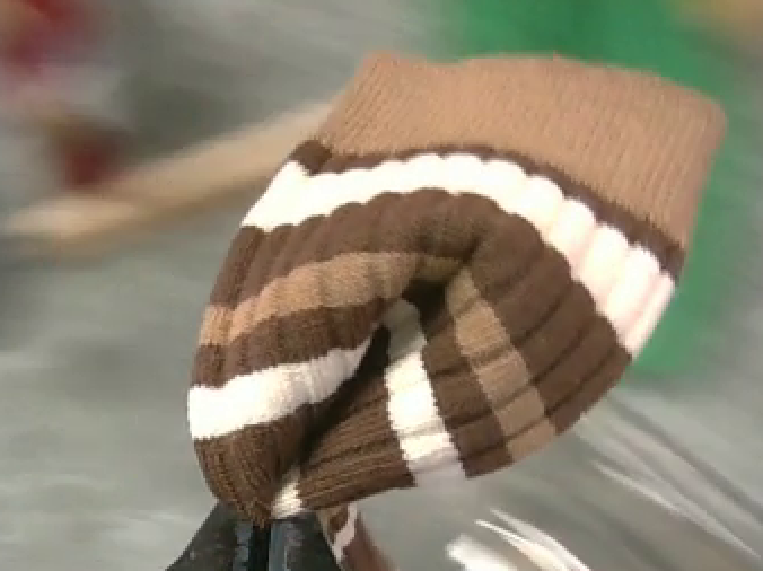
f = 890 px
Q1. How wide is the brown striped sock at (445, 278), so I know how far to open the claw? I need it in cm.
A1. About 5.4 cm, judging by the image.

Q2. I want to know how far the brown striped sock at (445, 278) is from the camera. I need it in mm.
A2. Roughly 114 mm from the viewpoint.

